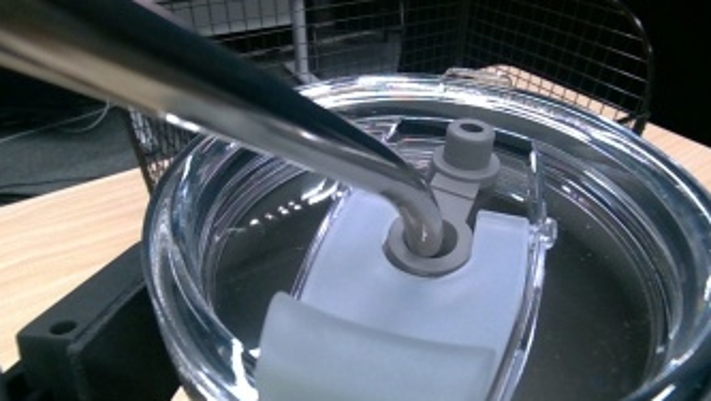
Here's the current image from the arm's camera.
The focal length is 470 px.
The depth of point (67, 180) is 157 centimetres.
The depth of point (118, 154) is 169 centimetres.
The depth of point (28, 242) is 37 centimetres.
